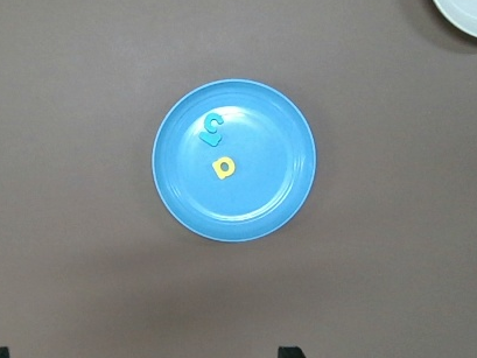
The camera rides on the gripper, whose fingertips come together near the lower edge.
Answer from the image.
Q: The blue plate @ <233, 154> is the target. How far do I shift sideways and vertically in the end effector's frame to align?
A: right 84 millimeters; up 66 millimeters
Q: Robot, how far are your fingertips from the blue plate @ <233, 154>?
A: 422 millimeters
